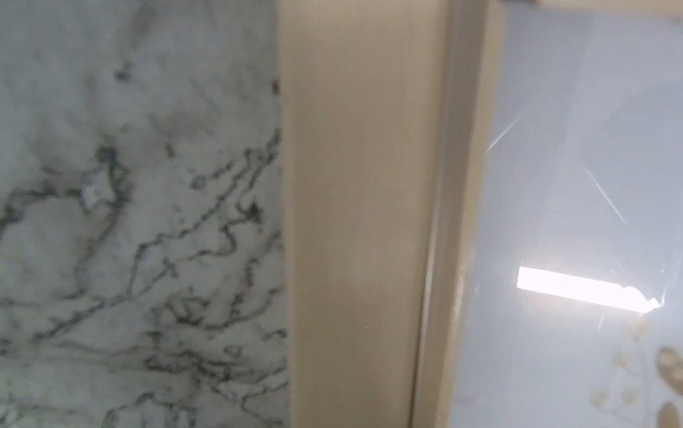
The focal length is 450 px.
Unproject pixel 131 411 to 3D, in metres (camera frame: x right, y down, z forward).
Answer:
(-0.038, 0.034, 0.081)

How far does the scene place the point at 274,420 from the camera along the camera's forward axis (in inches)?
3.23

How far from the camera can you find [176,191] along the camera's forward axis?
6.7 centimetres

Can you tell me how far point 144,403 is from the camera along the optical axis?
8.1cm

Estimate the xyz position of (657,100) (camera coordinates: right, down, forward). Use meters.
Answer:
(0.044, -0.015, 0.064)

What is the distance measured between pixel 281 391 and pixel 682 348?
0.072m

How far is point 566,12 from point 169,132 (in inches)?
2.15

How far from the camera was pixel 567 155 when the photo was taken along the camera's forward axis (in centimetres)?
6.7

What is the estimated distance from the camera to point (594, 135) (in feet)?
0.217

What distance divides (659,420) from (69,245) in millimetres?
109

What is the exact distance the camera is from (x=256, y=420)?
0.270ft

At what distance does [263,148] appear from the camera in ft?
0.214

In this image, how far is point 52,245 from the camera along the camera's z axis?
70 millimetres

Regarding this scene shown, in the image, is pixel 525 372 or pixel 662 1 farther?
pixel 525 372

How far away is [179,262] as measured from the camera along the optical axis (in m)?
0.071

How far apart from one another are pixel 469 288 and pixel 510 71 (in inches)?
1.24

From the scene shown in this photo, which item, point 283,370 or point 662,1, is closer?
point 662,1

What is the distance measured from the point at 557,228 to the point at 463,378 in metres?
0.030

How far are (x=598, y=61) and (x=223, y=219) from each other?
0.057 m

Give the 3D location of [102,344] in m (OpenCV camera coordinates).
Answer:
(-0.041, 0.021, 0.077)
